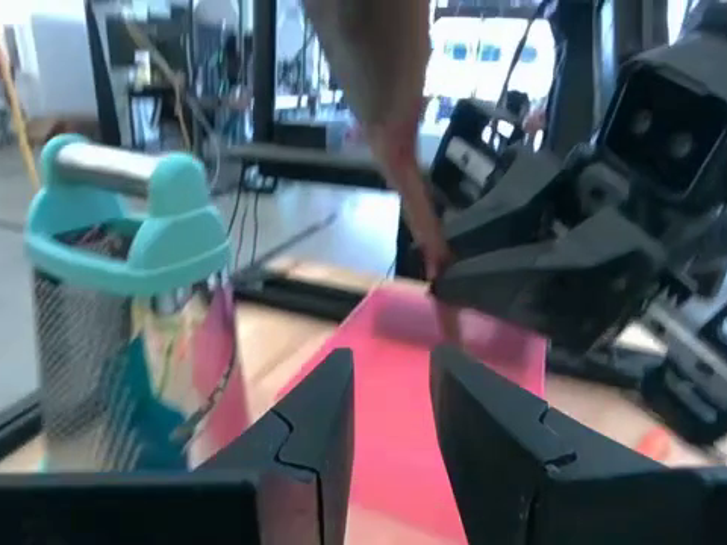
Report the depth value at the spot at pixel (479, 242). Measure in meters. No need to be exact. Leave out the unit.
0.20
Say the depth of the spot at pixel (252, 233). Measure in meters. No need to be exact. Leave out the unit.
3.44
Along the viewing direction, how far away is the spot at pixel (105, 28) in meters? No need to be exact. Leave out the unit.
4.24
Depth reading at the spot at pixel (170, 118) in meters? No need to be exact. Leave out the unit.
4.48
depth from camera for the spot at pixel (329, 153)
Measure in meters. No need to be exact. Leave out the unit.
0.95
Work out how far the spot at pixel (580, 418) is from the camera's viewpoint. Measure in meters. No need to be exact. Leave out the unit.
0.47
